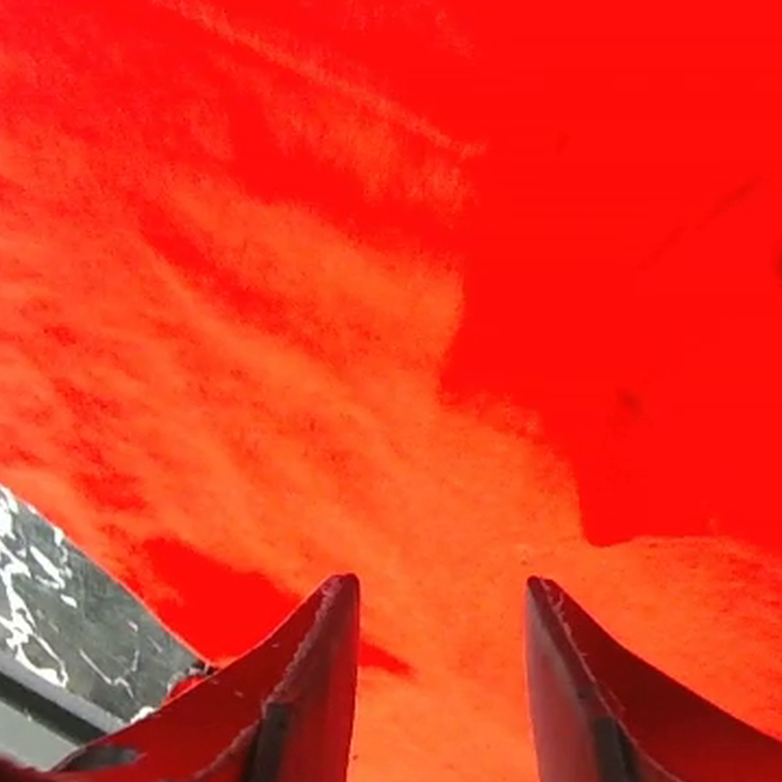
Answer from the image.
[request] Am I, at my fingertips, closer than 20 cm to the cloth at (288, 277)? True or false?
[reply] true
